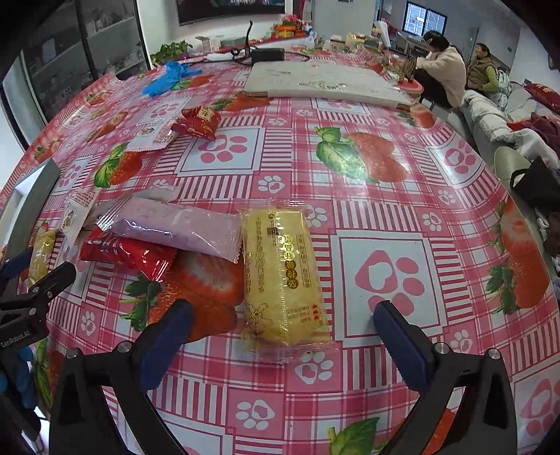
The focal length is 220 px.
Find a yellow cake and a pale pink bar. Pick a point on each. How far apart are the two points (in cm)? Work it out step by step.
Yellow cake: pixel (284, 277), depth ≈ 10.7 cm
Pale pink bar: pixel (175, 228), depth ≈ 11.3 cm
Offset across the image ≈ 6.7 cm
Depth offset = 11.3 − 10.7 = 0.6 cm
Straight-line distance = √(offset across the image² + depth offset²) = √(6.7² + 0.6²) = 6.7 cm
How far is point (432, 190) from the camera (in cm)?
15.5
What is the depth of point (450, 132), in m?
0.175
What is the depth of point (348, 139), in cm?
18.6
